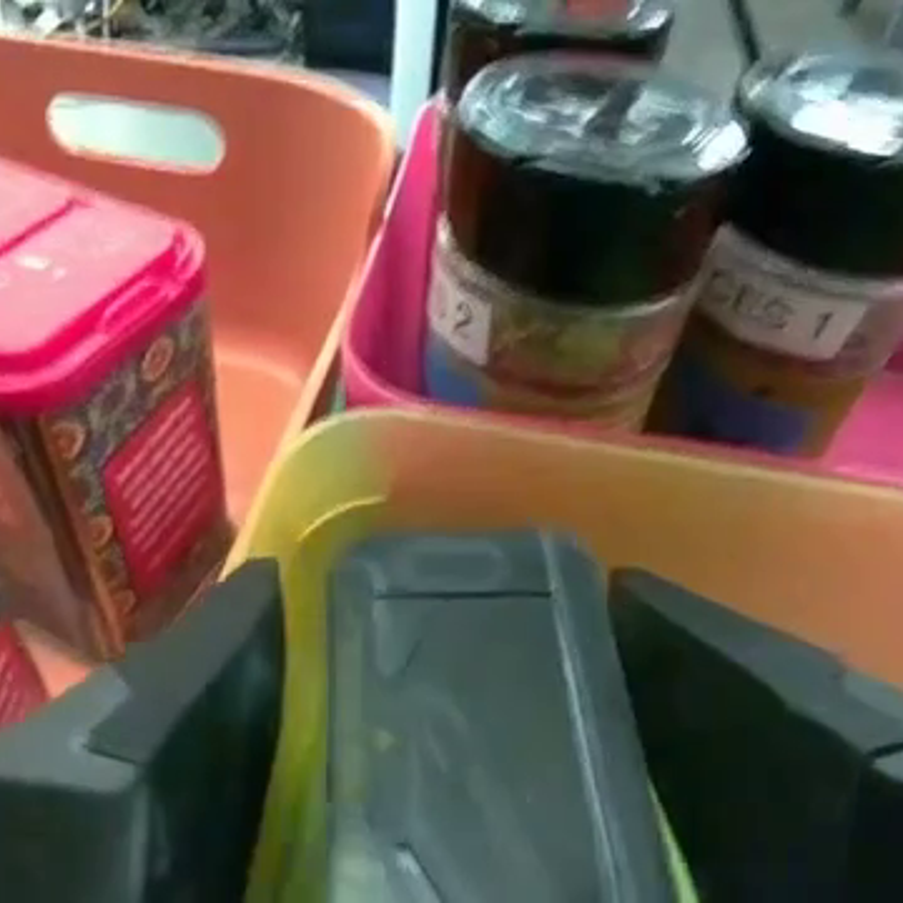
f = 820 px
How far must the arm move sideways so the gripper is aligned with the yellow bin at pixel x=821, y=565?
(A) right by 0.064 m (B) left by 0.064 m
A
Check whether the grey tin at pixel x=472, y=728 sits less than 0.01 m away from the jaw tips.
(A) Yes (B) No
B
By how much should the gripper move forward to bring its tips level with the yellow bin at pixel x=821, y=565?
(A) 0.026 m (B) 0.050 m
A
